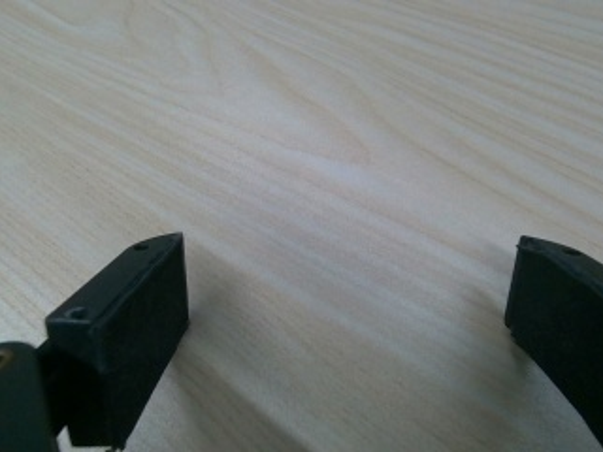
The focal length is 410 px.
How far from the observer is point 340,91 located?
0.458 feet

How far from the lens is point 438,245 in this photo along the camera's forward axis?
110mm

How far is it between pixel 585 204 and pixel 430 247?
4.9 cm

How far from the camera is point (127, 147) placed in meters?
0.129

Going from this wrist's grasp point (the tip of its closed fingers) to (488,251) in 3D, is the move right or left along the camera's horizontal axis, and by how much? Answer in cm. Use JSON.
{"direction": "right", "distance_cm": 4.0}

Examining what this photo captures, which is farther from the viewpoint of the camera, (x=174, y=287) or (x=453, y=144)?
(x=453, y=144)

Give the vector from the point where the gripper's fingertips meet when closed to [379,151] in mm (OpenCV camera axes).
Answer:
(14, -30, 14)

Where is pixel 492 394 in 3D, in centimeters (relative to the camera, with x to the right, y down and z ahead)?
(4.3, 3.8, 9.2)

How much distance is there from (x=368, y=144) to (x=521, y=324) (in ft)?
0.221

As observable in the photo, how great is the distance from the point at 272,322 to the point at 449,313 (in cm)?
4.4

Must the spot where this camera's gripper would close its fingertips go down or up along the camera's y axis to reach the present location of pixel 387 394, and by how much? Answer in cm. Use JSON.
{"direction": "down", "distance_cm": 3.2}

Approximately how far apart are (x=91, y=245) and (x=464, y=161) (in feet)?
0.364

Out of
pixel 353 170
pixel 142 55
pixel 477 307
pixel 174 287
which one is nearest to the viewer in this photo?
pixel 174 287

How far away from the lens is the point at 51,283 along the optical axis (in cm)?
10.7

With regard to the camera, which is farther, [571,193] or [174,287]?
[571,193]

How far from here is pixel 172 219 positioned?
0.116 m

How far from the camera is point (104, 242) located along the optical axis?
0.370ft

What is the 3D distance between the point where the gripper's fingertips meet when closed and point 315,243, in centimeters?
0.7

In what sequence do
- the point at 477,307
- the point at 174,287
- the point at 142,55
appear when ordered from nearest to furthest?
the point at 174,287, the point at 477,307, the point at 142,55

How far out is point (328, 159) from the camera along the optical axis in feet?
0.412

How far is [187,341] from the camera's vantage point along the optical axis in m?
0.099

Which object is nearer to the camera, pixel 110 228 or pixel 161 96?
pixel 110 228

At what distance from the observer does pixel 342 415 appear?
9.1cm

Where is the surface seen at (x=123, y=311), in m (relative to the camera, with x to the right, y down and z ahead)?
(-0.027, 0.013, 0.062)

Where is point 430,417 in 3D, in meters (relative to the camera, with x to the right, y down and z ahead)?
(0.029, 0.042, 0.090)

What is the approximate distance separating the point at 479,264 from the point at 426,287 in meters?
0.016

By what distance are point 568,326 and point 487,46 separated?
11.9 centimetres
